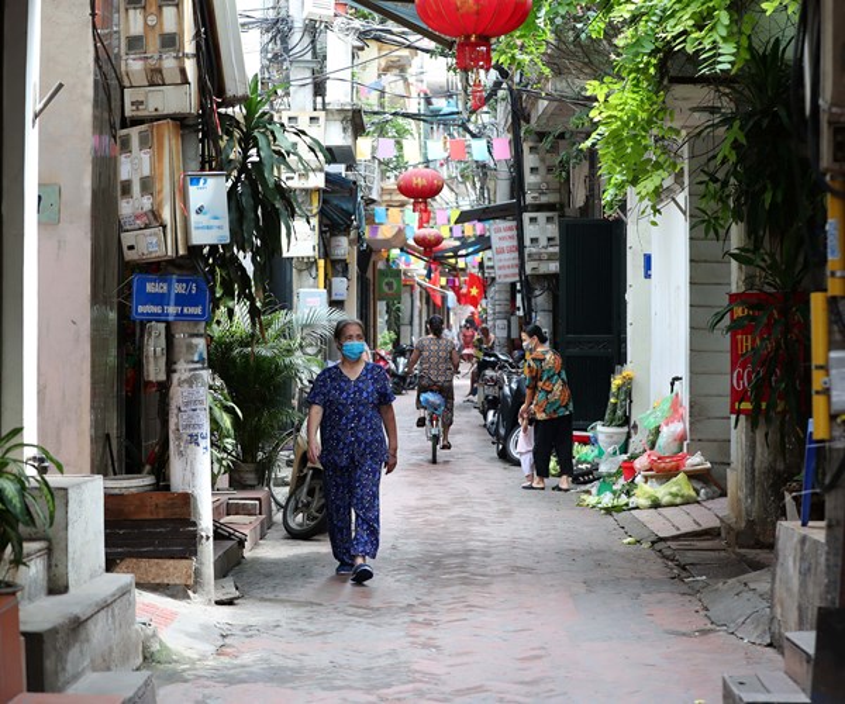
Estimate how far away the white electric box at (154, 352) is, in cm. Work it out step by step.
Edges: (154, 322), (154, 382)
Actual size ≈ 39.5 cm
Size in the image = 382 − 322 = 60 px
Focal length ≈ 1370 px
Distance = focal length × actual size ÷ size in the image = 1370 × 39.5 ÷ 60 = 901.9 cm
